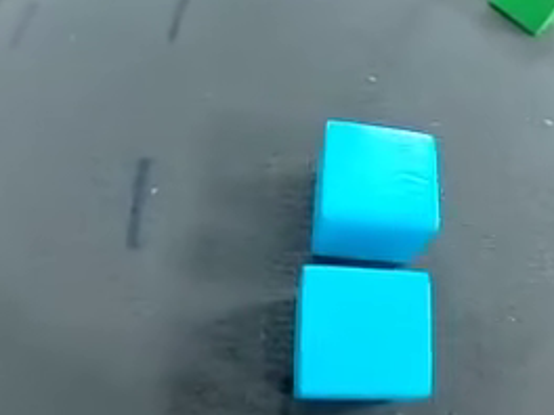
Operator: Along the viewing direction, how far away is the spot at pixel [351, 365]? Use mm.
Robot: about 91 millimeters
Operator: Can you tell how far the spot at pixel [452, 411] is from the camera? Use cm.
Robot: about 11.2 centimeters
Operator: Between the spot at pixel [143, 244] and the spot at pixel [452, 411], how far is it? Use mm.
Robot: about 108 millimeters
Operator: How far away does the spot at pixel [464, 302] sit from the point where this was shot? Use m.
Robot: about 0.127 meters
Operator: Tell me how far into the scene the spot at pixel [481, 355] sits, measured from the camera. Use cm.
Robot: about 12.0 centimeters
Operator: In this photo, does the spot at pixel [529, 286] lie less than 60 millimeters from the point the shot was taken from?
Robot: no
